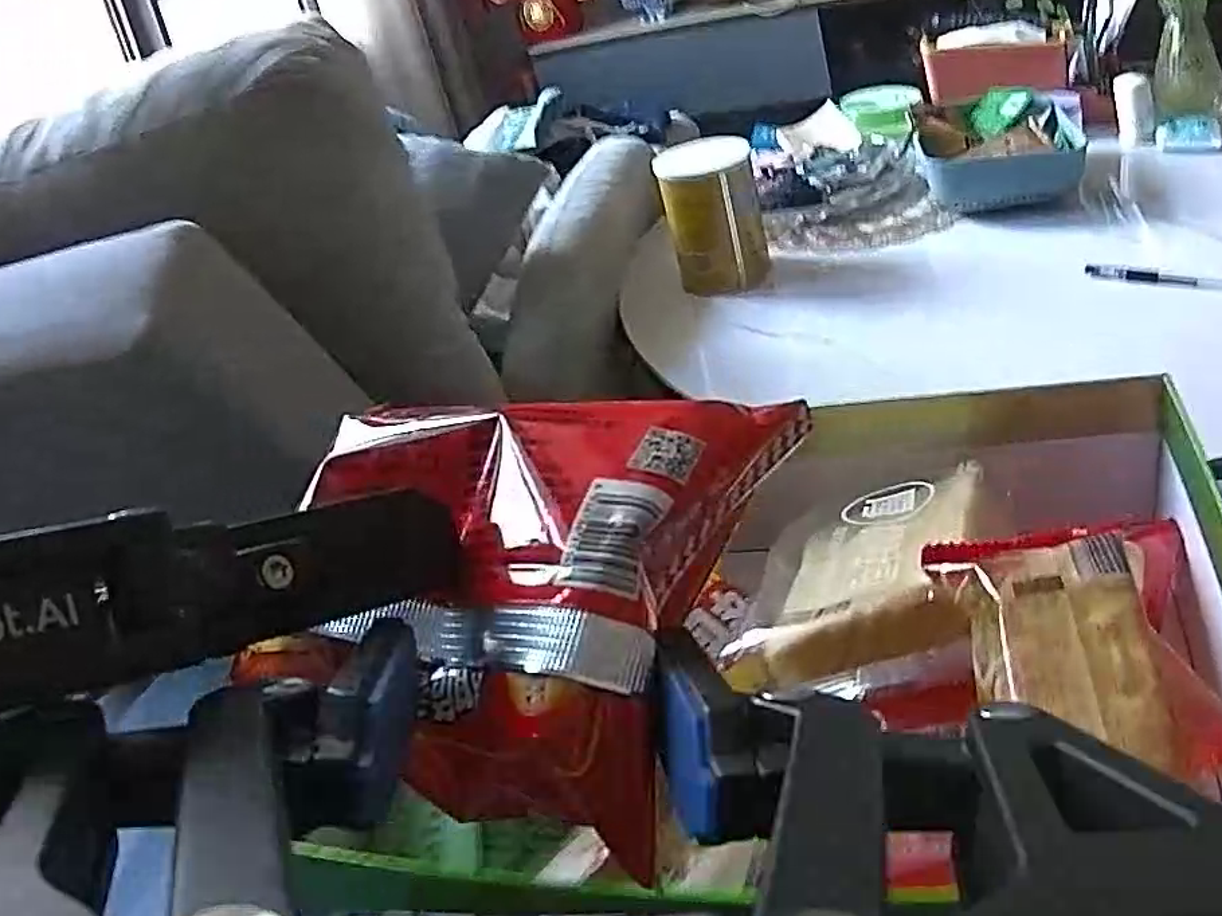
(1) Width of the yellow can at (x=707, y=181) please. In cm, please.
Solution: 7.5 centimeters, roughly.
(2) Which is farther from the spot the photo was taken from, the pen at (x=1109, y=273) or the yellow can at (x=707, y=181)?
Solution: That would be the yellow can.
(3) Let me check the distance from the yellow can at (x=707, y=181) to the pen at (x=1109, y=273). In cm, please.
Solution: I get 32.6 centimeters.
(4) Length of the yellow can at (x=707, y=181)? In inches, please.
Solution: Somewhere around 5.1 inches.
